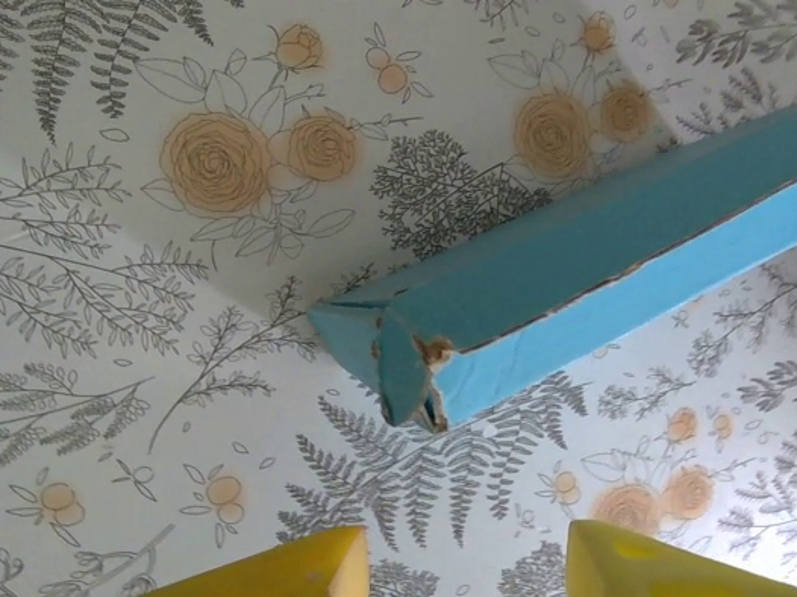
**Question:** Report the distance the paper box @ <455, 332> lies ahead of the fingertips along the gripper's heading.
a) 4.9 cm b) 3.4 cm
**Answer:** b)

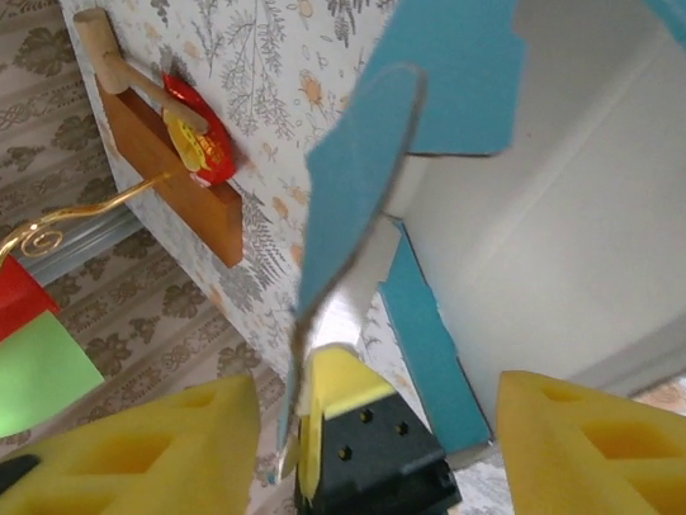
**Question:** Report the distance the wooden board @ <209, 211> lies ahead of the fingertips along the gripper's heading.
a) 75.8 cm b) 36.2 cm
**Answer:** b)

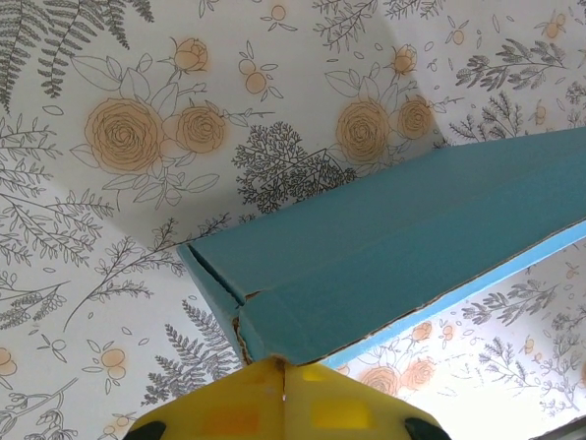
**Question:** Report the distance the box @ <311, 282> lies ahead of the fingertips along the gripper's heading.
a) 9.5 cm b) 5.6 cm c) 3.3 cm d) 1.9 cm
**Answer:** c)

